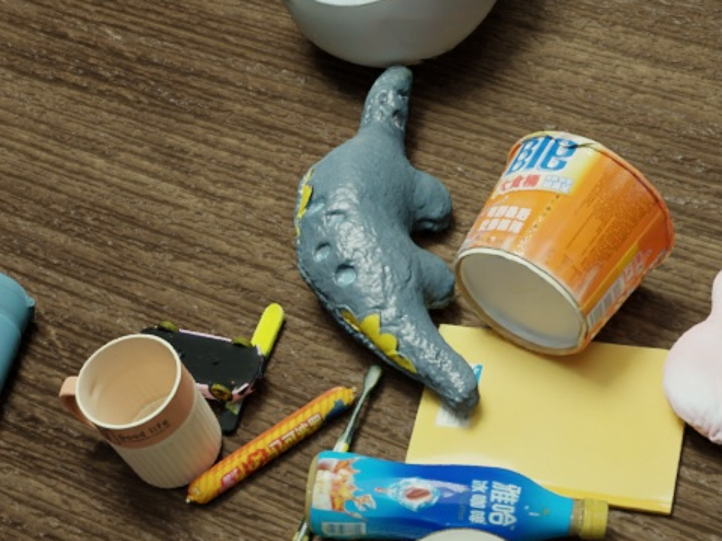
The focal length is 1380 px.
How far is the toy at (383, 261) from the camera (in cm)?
114.8
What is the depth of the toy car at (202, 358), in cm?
113.8
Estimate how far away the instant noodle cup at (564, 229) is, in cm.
107.0
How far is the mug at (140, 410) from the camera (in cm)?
108.0
